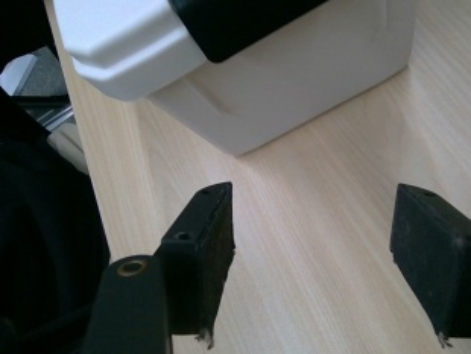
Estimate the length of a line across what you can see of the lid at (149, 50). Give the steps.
Physical size ≈ 5.6 cm
Endpoints: (66, 50), (199, 50)
Apparent size = 199 − 66 = 133 px
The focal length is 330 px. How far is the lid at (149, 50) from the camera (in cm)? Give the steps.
Depth = focal length × physical size ÷ apparent size = 330 × 5.6 ÷ 133 = 13.9 cm
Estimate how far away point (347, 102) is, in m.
0.252
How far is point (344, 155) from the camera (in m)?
0.241
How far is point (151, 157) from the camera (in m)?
0.295
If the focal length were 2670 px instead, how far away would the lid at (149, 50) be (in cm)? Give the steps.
Depth = focal length × physical size ÷ apparent size = 2670 × 5.6 ÷ 133 = 112.4 cm
